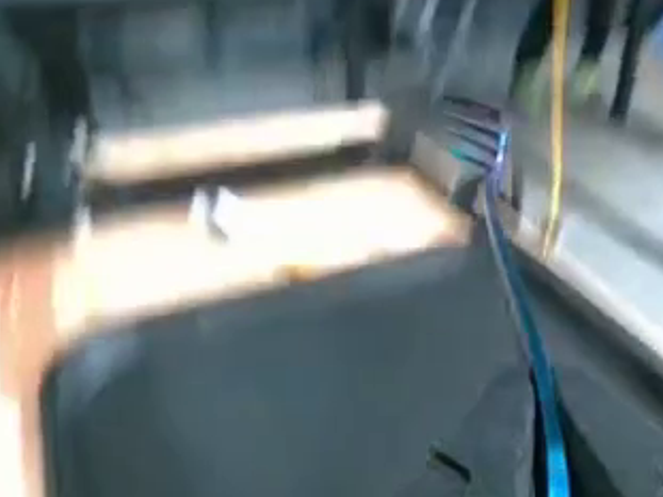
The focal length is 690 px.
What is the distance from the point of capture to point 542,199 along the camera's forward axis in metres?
2.603

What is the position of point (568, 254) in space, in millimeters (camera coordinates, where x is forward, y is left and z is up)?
(2242, -797, -20)

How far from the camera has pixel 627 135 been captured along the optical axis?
10.453 feet

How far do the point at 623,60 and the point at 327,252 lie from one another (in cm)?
313.0

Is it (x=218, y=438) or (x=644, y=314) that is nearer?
(x=218, y=438)

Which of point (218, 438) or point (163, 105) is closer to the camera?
point (218, 438)

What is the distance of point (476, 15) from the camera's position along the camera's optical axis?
344.5 centimetres

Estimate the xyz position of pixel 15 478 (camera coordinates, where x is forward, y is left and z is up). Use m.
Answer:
(0.412, 0.167, -0.126)

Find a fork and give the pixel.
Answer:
(516,289)

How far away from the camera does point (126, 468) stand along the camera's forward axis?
1.345 ft

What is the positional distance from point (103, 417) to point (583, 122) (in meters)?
3.308

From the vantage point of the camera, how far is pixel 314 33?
350.1 centimetres

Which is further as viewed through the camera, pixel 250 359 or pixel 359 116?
pixel 359 116

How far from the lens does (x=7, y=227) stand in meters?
0.642

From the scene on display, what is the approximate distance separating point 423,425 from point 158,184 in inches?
15.57

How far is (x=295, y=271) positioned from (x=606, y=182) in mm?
2464

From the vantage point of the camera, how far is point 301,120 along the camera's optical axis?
872 millimetres

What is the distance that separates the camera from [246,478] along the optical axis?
0.394 metres
